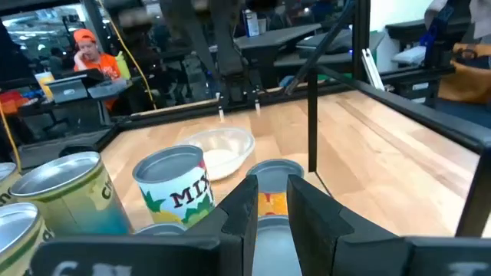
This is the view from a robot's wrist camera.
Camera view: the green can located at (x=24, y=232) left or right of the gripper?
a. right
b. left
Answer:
b
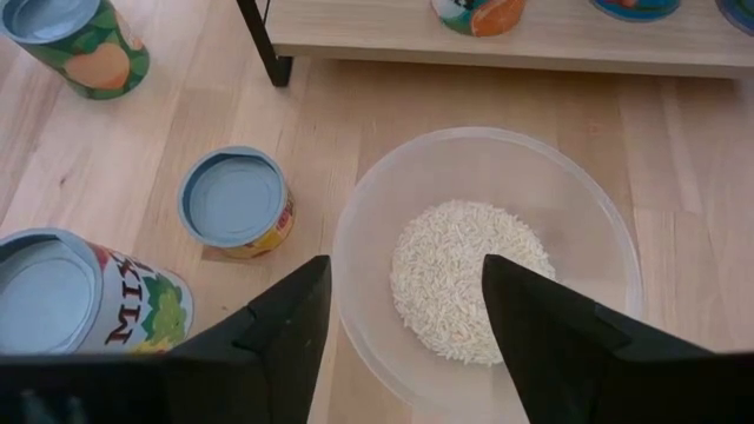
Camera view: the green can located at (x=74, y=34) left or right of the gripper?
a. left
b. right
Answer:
a
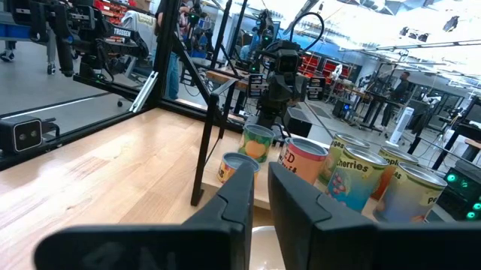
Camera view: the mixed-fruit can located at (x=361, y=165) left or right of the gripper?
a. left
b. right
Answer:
b
